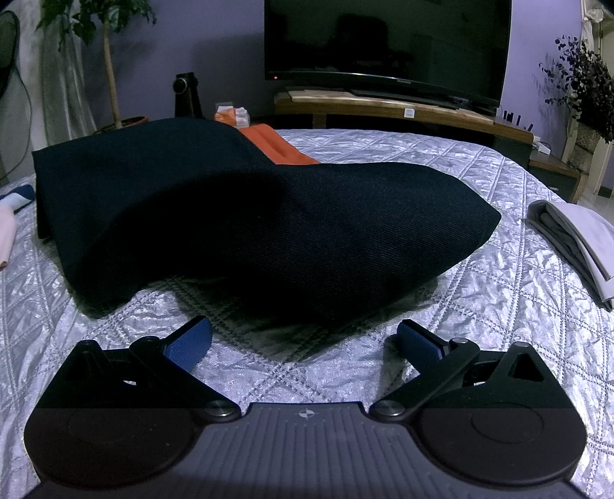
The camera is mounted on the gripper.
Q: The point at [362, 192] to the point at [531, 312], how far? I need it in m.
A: 0.157 meters
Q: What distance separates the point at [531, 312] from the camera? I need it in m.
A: 0.159 meters
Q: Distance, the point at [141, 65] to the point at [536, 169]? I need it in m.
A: 1.970 meters
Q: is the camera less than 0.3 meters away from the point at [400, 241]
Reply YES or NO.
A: YES
